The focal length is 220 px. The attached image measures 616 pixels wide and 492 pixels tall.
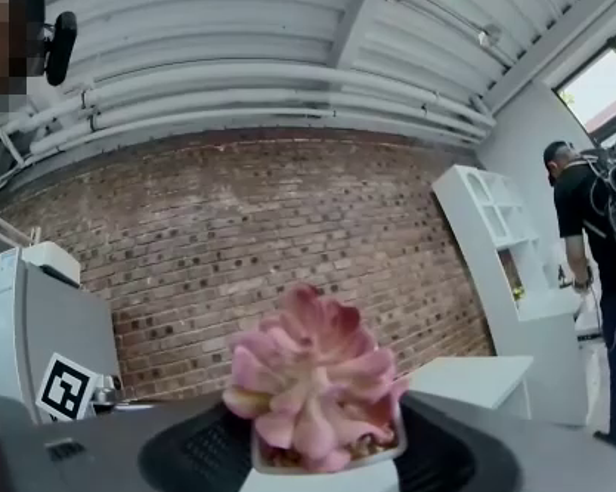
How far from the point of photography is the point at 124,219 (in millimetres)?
1057

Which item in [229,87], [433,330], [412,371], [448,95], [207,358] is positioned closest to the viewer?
[207,358]

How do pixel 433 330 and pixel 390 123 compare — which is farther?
pixel 390 123

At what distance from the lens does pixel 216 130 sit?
4.710ft

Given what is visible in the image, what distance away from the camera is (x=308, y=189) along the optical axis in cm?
137.3

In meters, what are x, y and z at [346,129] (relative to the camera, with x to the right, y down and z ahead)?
(0.296, -0.959, 1.737)

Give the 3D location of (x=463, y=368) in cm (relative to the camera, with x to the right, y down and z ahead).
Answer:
(73.2, 56.5, 80.6)

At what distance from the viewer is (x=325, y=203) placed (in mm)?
1361

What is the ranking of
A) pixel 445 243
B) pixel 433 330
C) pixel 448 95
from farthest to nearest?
1. pixel 448 95
2. pixel 445 243
3. pixel 433 330

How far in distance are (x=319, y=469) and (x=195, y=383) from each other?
3.482ft

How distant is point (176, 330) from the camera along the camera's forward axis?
0.903 m

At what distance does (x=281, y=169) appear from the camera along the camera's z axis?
4.580 ft

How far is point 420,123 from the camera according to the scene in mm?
1823

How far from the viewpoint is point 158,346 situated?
85.6cm

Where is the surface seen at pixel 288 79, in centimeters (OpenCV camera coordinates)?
(-14.7, -113.7, 137.7)

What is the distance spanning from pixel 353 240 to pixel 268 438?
127.6 centimetres

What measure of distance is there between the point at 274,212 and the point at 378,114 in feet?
4.099

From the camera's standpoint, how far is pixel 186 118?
48.01 inches

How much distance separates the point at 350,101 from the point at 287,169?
69.0 cm

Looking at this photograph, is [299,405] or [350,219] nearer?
[299,405]

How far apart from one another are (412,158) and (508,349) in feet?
5.543

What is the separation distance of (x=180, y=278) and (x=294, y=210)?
0.699m

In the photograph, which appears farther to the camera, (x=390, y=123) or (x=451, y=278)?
(x=390, y=123)
